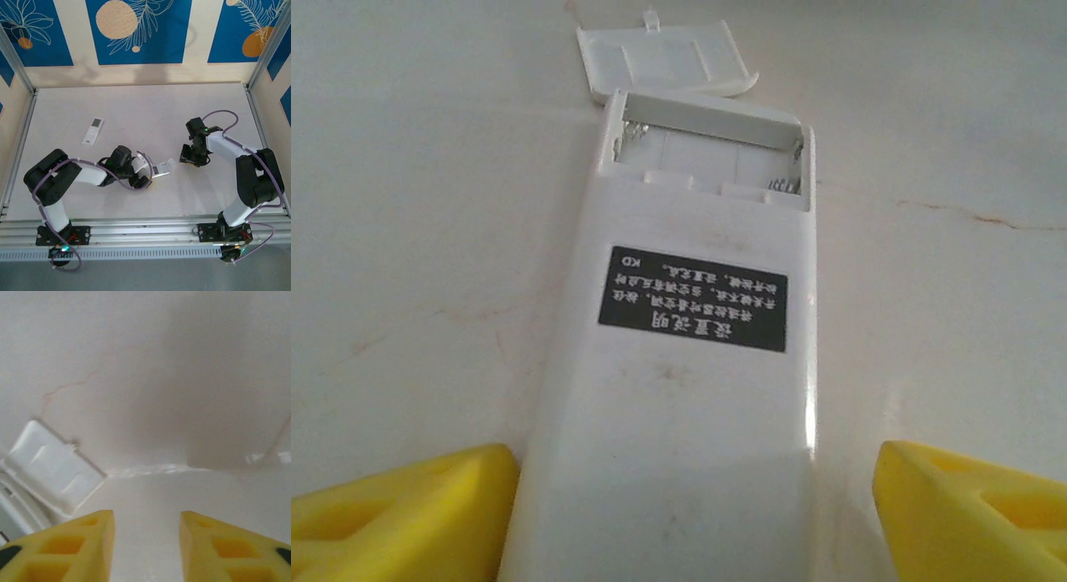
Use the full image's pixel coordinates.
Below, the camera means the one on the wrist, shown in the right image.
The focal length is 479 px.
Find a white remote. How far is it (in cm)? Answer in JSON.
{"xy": [691, 366], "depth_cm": 9.0}
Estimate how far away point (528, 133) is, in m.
0.129
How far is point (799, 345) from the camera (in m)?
0.094
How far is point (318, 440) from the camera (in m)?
0.092
